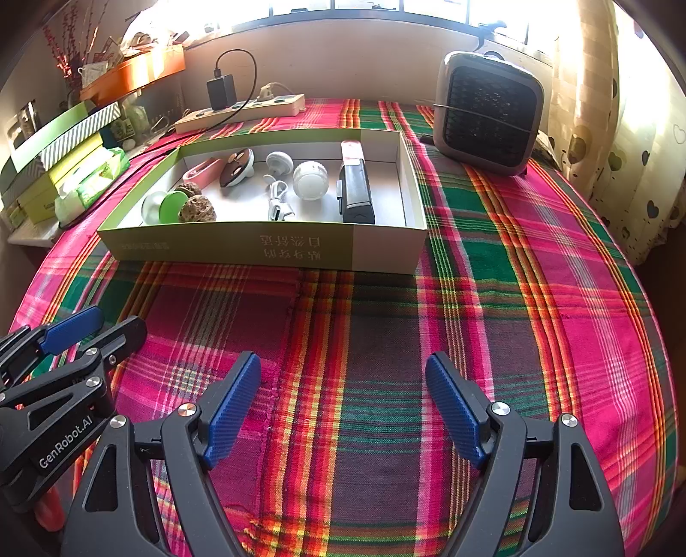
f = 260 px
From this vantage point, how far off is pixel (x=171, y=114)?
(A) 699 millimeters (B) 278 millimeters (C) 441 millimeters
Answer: C
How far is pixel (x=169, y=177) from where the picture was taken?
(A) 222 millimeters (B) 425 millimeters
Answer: A
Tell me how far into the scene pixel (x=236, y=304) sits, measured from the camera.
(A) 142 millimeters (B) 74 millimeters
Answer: A
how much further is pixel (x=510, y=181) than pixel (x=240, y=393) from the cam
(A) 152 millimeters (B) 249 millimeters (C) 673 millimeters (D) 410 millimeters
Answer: A
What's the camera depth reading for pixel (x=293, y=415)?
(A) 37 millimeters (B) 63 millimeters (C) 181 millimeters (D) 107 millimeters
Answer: D
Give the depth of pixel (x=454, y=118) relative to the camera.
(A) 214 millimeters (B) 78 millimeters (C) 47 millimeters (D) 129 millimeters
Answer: A
